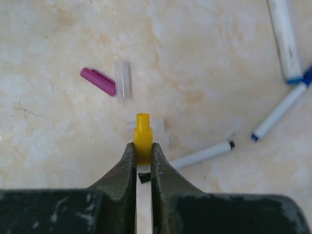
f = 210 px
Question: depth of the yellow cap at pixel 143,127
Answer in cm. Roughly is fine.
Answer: 14cm.

